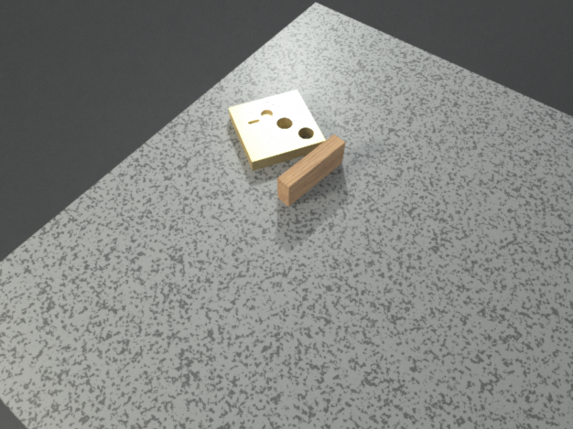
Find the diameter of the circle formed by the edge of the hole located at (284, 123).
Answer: 0.037 m
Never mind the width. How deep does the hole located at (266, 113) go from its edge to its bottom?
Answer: 0.009 m
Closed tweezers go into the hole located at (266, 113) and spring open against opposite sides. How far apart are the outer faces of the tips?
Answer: 0.029 m
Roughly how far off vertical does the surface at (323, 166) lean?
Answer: 1 degree
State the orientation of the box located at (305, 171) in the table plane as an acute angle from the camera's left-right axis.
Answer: 45 degrees
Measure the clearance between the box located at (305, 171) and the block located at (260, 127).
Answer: 0.020 m
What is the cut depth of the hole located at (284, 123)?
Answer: 0.028 m
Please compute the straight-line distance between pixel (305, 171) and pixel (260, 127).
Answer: 0.176 m
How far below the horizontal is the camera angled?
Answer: 58 degrees
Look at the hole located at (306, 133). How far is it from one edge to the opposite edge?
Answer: 0.036 m
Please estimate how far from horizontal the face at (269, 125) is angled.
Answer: 0 degrees
